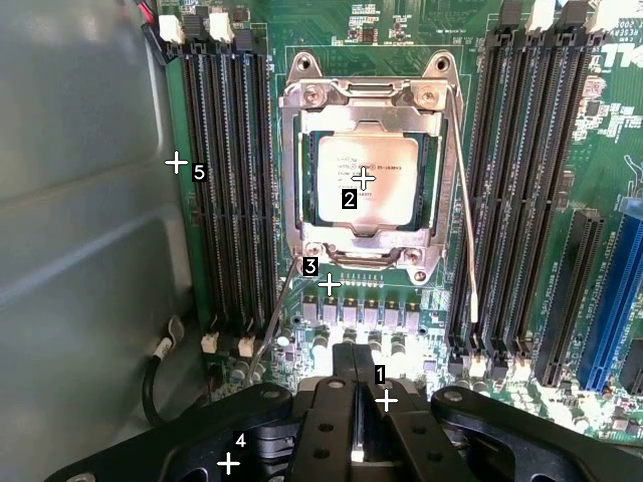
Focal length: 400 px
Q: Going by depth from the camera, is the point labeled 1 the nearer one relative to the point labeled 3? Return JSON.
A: {"estimate": true}
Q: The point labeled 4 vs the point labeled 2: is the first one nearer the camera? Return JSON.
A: {"estimate": true}
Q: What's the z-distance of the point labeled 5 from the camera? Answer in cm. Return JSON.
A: {"estimate_cm": 19.2}
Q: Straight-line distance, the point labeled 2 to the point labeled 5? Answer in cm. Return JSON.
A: {"estimate_cm": 9.2}
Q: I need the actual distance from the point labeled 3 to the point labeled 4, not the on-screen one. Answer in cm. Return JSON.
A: {"estimate_cm": 12.0}
